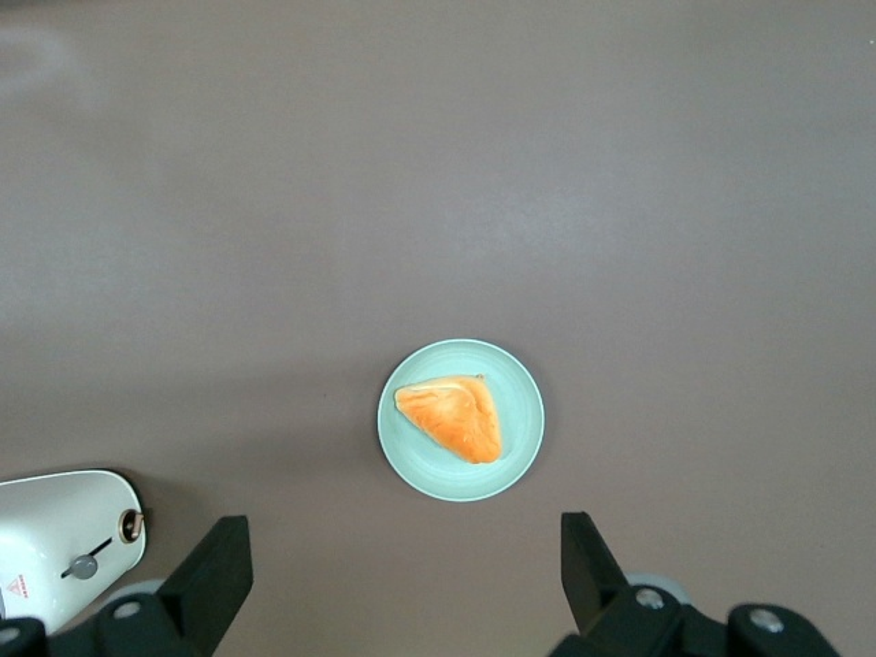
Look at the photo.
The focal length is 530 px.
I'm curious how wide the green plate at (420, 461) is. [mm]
Roughly 200 mm.
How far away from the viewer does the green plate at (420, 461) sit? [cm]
Roughly 65.0 cm.
